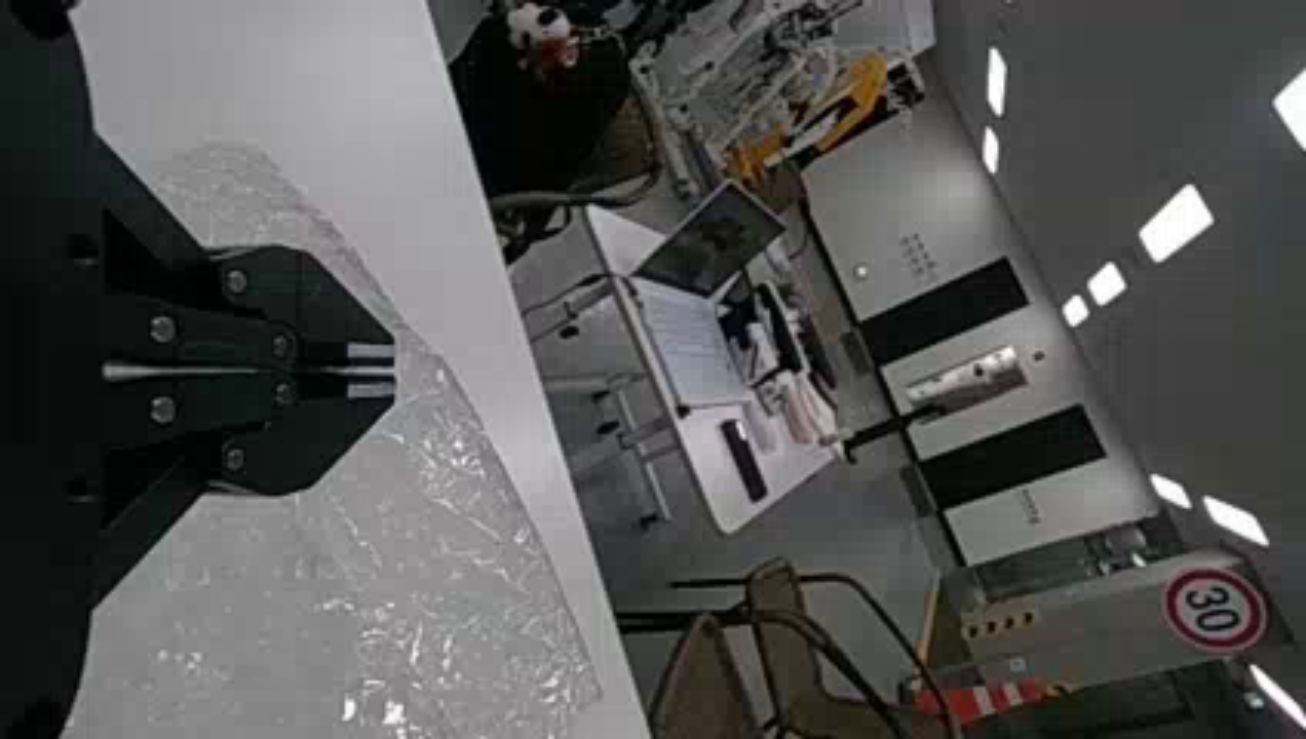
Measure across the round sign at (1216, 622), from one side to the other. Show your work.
True size ≈ 43.1 cm
Opposite edges: (1216, 571), (1216, 651)
Size in the image = 651 - 571 = 80 px
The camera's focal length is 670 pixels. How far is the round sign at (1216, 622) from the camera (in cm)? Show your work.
Distance = focal length · true size / size in the image = 670 · 43.1 / 80 = 361.0 cm
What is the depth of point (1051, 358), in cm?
882.0
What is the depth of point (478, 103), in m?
1.321
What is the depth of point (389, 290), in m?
0.452
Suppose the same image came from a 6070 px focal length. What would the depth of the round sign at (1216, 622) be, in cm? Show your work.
Distance = focal length · true size / size in the image = 6070 · 43.1 / 80 = 3270.2 cm
